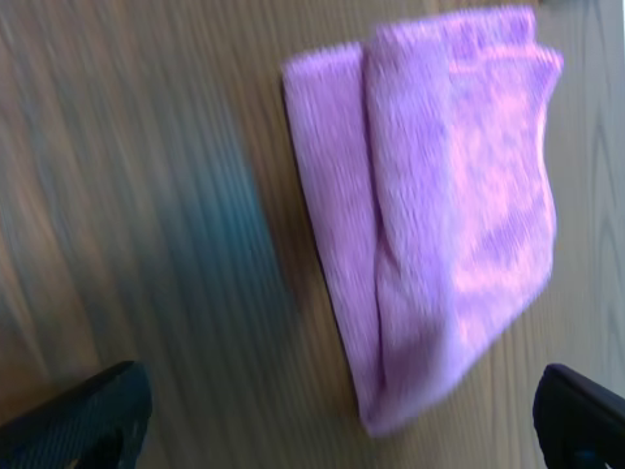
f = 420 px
Starting from the current fingertip position, how should the arm move in the gripper frame to reach the cloth at x=417, y=104 in centimeters?
Answer:
Right: 2 centimeters, up: 5 centimeters, forward: 6 centimeters
